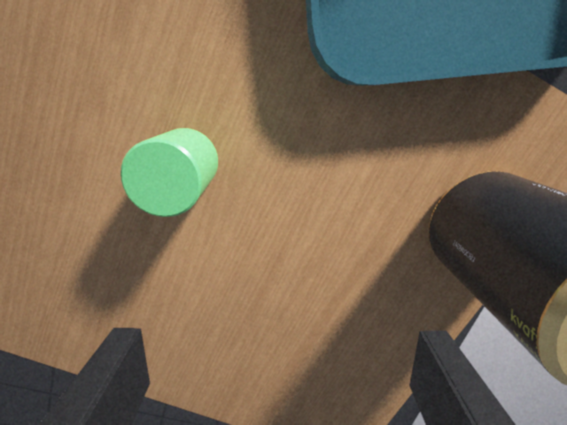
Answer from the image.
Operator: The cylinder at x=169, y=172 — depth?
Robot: I'd say 0.16 m.
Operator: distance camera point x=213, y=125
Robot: Roughly 0.21 m.
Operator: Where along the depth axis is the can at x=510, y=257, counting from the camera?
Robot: 0.15 m, roughly.
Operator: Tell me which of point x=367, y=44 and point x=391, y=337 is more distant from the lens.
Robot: Looks like point x=391, y=337.
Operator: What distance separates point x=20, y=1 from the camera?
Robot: 0.18 m or so.
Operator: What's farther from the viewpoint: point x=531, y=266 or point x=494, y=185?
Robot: The farther one is point x=494, y=185.
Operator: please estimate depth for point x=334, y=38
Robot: 0.19 m, roughly.
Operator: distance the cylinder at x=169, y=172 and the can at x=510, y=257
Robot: approx 0.16 m
